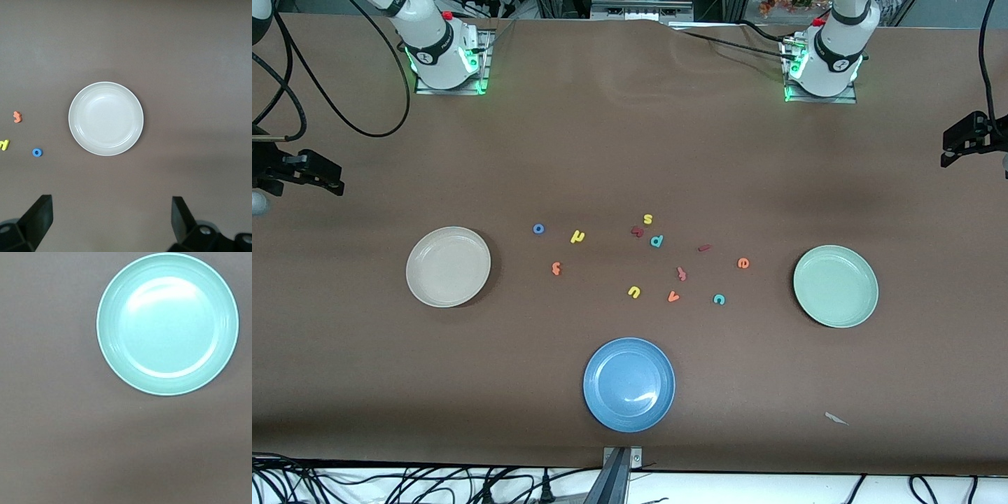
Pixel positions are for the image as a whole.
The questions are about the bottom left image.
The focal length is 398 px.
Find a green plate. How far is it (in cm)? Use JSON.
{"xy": [167, 324], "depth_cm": 57.0}
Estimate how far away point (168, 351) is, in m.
0.57
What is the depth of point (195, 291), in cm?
56.2
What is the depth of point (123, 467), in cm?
60.7
